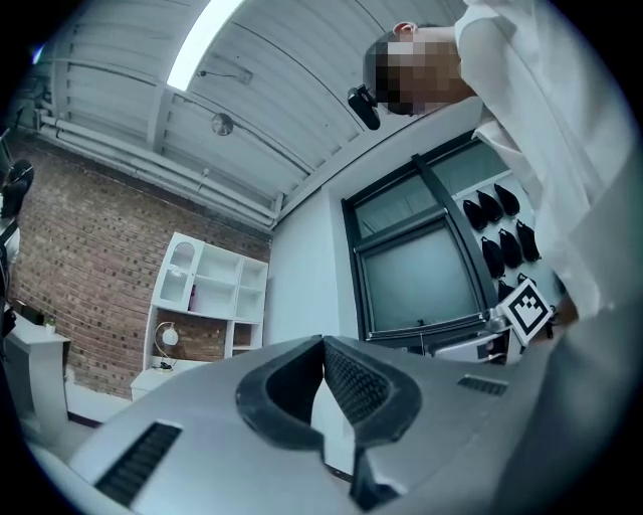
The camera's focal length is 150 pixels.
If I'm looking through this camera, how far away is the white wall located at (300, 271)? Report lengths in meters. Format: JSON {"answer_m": 1.55}
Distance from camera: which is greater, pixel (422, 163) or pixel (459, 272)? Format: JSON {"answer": "pixel (422, 163)"}
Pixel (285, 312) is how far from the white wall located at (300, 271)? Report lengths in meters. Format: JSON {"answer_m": 0.47}
